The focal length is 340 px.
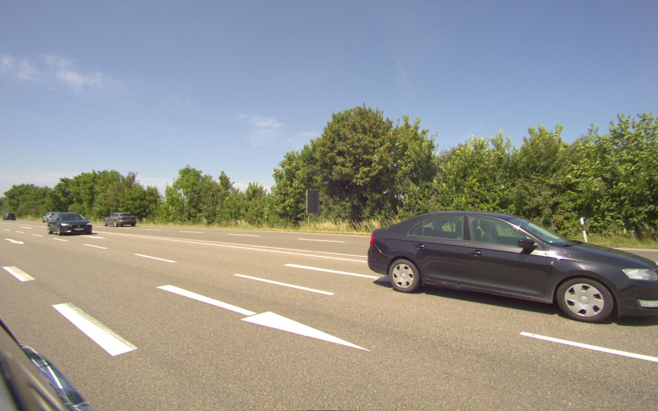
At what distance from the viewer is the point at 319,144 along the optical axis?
26.4 meters

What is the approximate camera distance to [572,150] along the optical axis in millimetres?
17124

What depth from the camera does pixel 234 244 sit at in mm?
15419

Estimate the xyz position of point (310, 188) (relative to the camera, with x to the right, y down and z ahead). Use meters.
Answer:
(-1.12, -1.34, 28.85)

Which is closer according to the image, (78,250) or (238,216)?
(78,250)

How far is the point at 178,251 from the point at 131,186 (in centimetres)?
4503

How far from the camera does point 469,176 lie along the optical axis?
2106 centimetres

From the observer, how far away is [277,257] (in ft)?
36.6

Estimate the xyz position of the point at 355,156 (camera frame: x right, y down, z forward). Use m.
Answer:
(2.26, -3.27, 24.05)

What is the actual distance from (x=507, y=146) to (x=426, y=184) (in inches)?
198

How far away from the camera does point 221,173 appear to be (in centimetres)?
4172

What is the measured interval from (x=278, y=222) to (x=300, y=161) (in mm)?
5591

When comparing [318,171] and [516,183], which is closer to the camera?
[516,183]

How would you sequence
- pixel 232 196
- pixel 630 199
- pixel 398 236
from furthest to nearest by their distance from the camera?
pixel 232 196, pixel 630 199, pixel 398 236

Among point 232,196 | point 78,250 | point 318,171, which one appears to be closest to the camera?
point 78,250

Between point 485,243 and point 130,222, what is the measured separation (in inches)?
1398

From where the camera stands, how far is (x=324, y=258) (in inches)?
414

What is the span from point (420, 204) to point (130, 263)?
1697cm

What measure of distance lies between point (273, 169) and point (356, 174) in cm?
994

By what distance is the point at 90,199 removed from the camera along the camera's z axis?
59.1 meters

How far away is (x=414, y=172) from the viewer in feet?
78.6

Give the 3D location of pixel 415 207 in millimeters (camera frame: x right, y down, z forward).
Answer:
(5968, 173, 22193)

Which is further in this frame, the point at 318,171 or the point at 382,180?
the point at 318,171
